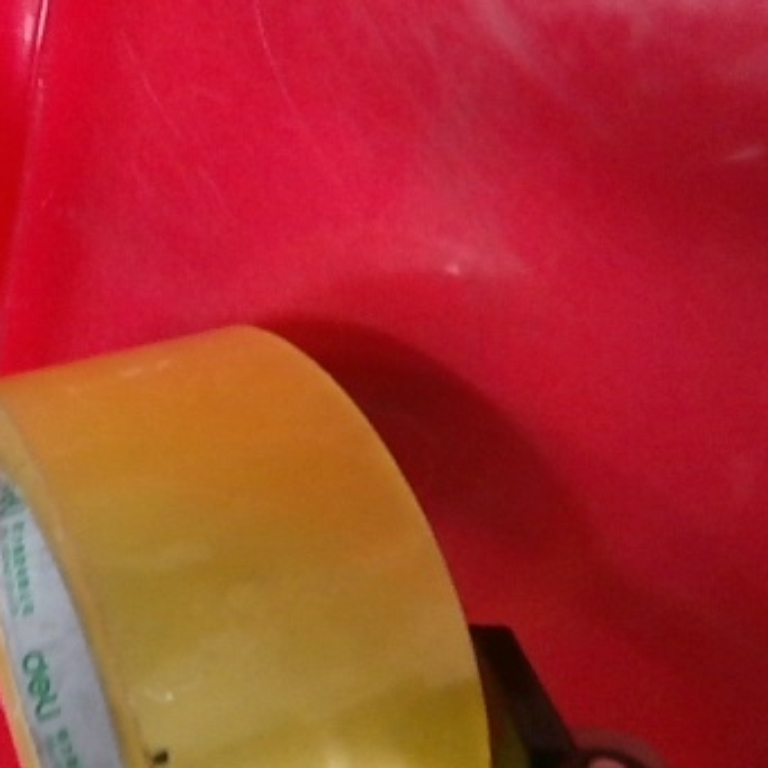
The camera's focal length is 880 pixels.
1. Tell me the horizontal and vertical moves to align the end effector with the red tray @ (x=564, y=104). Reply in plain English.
Lining up the fingers on the red tray @ (x=564, y=104) means moving them 5.6 cm to the right and 9.7 cm up.
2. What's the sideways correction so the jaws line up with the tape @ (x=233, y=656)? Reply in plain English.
The horizontal offset in the image from the tool tip to the tape @ (x=233, y=656) is 0.5 cm to the right.
